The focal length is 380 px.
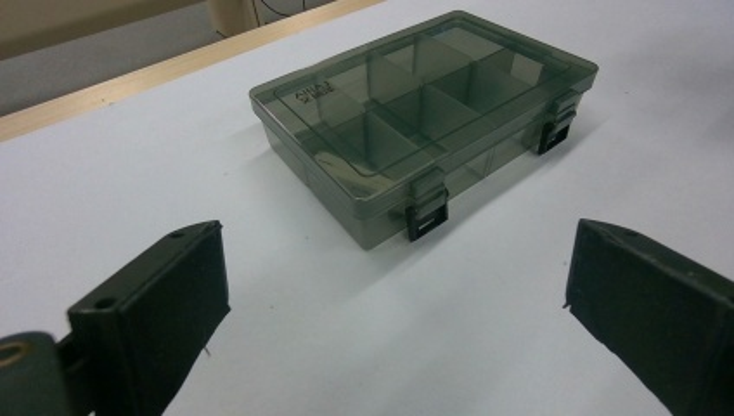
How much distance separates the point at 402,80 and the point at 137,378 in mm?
250

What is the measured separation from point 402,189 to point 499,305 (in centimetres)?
7.7

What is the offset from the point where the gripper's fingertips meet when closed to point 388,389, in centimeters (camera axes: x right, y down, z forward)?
(0.0, 7.3, 5.3)

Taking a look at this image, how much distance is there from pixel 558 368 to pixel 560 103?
0.525 ft

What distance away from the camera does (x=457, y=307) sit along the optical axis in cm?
19.1

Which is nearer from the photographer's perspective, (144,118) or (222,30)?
(144,118)

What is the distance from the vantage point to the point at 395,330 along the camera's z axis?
0.185m

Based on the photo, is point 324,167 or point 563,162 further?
point 563,162

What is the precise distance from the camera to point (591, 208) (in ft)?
0.755

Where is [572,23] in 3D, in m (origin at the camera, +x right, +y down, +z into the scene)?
(0.223, -0.201, 0.405)

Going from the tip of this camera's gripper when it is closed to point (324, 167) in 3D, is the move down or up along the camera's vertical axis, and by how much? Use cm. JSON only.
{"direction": "up", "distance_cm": 3.0}

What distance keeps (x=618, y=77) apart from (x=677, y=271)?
1.101ft

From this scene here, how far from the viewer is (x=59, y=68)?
1857 mm

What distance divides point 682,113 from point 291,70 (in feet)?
1.090

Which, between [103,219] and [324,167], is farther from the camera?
[103,219]

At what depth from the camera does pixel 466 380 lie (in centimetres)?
16.8

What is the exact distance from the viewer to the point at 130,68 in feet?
6.008

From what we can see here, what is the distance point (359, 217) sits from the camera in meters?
0.189

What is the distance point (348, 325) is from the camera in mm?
188

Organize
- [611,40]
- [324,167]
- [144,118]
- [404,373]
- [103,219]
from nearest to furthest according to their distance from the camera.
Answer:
[404,373] < [324,167] < [103,219] < [144,118] < [611,40]

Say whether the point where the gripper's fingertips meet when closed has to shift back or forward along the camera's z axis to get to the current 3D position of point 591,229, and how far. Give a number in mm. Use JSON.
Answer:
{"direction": "back", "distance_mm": 32}

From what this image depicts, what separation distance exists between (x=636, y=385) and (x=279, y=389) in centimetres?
15.8

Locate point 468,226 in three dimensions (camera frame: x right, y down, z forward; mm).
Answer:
(61, 11, 226)

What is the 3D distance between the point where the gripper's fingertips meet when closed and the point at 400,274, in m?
0.097

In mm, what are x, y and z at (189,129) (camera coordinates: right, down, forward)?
(-146, -65, 307)

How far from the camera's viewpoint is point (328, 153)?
0.211m

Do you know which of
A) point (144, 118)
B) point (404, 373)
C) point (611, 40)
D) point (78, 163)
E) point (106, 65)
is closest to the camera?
point (404, 373)
